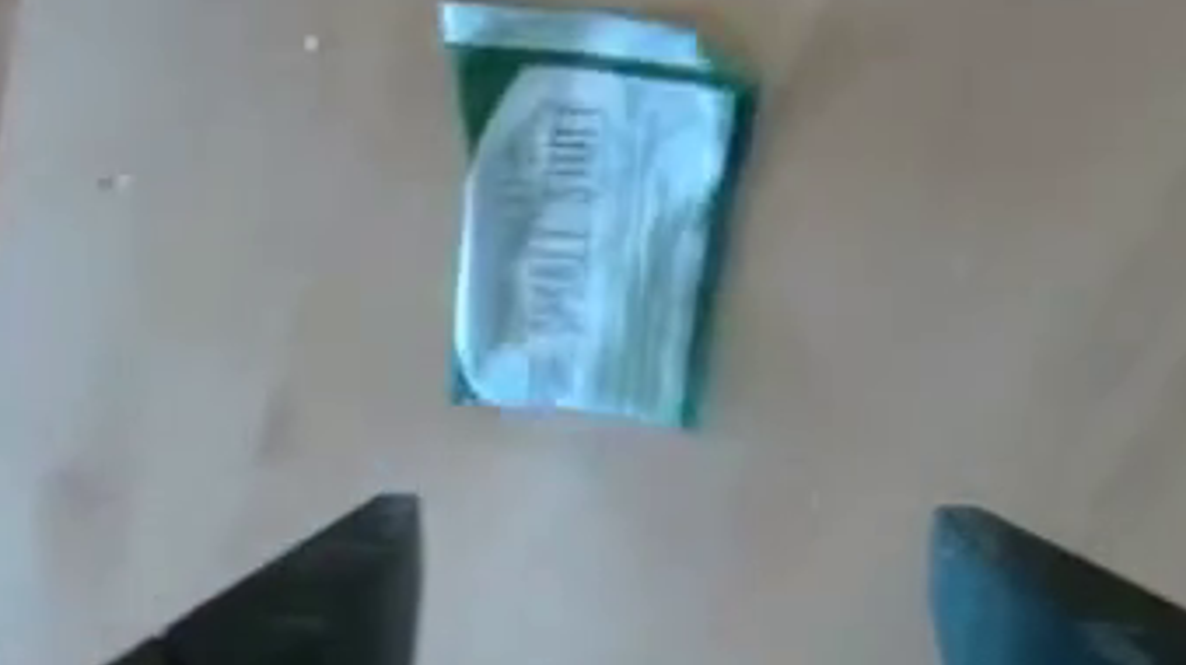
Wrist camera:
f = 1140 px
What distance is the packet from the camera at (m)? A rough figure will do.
0.13 m
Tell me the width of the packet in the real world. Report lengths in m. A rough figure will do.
0.03 m
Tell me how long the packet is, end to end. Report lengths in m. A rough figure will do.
0.05 m
